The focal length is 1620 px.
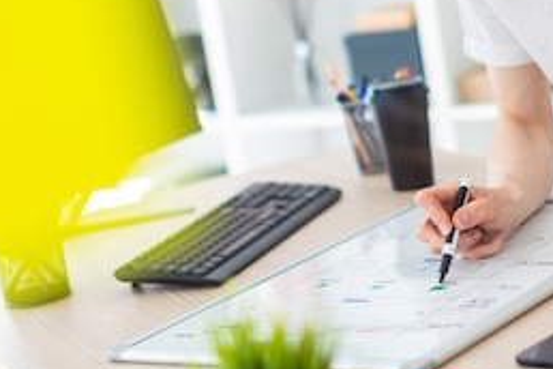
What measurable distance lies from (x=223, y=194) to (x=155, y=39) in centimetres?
26

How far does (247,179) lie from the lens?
263 cm

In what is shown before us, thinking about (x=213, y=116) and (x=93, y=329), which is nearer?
(x=93, y=329)

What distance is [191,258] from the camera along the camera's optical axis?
6.98 feet

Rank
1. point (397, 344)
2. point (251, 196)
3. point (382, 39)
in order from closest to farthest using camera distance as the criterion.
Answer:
point (397, 344)
point (251, 196)
point (382, 39)

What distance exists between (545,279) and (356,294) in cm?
23

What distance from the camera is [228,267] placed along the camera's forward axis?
2.09 metres

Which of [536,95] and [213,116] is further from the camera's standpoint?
[213,116]

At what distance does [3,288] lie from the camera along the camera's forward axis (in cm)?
215

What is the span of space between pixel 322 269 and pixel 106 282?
13.4 inches

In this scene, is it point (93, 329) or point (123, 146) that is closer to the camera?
point (93, 329)

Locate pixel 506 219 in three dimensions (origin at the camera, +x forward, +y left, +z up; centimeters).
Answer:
(194, -28, -4)

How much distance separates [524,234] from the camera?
1949 millimetres

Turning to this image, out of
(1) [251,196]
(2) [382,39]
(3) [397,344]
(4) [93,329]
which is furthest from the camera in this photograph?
(2) [382,39]

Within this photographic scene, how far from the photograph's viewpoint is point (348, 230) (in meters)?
2.18

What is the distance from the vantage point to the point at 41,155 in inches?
95.3

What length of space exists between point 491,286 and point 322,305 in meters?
0.20

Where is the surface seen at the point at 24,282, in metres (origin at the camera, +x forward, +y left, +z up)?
(2.13, 0.33, -0.13)

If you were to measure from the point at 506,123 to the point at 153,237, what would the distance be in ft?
1.84

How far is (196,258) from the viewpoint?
6.98 feet

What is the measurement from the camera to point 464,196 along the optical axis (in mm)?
1905

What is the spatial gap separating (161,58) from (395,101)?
1.47 feet

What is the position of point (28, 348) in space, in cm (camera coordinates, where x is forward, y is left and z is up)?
(195, 29, -19)
